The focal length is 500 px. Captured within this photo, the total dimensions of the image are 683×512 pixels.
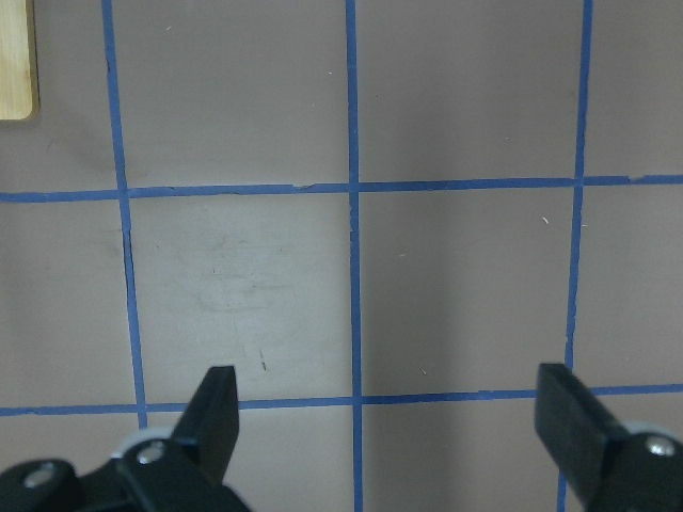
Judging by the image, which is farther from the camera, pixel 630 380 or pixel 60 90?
pixel 630 380

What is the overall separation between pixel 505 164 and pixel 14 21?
0.503m

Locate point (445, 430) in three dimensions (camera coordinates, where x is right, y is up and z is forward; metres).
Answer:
(0.108, -0.199, 0.565)

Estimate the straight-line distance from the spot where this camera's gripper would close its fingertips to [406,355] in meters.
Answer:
0.400

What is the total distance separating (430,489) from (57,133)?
556mm

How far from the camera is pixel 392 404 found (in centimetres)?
55.8

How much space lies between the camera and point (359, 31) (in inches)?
19.49

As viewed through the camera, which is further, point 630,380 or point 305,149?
point 630,380

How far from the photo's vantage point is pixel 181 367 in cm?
54.2

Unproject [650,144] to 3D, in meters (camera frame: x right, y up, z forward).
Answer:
(0.316, 0.116, 0.523)

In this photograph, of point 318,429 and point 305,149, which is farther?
point 318,429

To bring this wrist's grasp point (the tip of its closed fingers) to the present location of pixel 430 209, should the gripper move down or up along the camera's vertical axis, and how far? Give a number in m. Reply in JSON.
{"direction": "up", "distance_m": 0.086}

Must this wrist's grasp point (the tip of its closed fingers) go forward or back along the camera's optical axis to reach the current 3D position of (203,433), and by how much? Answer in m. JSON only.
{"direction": "back", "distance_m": 0.047}

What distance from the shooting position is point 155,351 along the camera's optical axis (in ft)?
1.765

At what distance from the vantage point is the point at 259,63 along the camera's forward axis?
1.628ft

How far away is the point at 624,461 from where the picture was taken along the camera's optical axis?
0.096 metres

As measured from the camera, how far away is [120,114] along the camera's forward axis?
499mm

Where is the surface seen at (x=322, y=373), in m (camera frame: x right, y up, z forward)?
(-0.030, -0.132, 0.549)

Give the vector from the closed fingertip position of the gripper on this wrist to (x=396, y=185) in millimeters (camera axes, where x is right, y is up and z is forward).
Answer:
(37, 111, 361)

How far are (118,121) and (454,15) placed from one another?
35.1cm

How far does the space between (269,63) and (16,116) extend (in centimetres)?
25.4

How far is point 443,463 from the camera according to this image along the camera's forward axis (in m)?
0.571

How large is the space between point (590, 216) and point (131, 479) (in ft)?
1.766

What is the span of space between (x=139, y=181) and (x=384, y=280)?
0.273m

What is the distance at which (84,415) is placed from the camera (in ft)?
1.791
